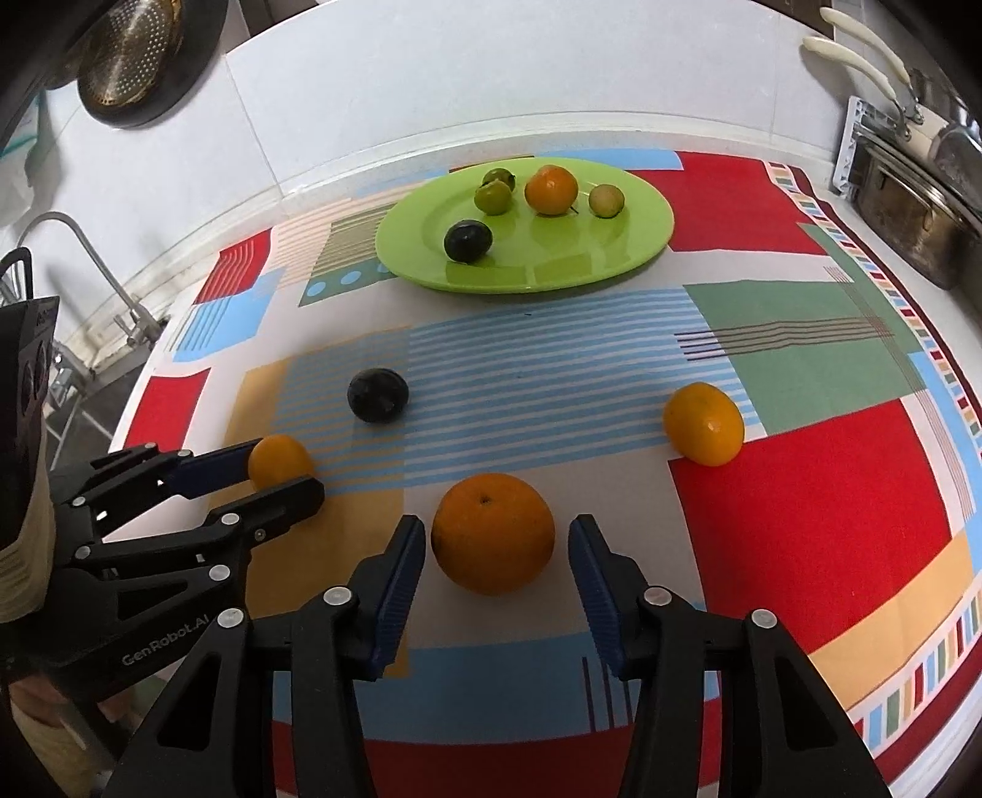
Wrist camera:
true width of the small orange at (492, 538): 4 centimeters
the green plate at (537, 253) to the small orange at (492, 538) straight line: 19 centimeters
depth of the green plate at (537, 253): 23 centimeters
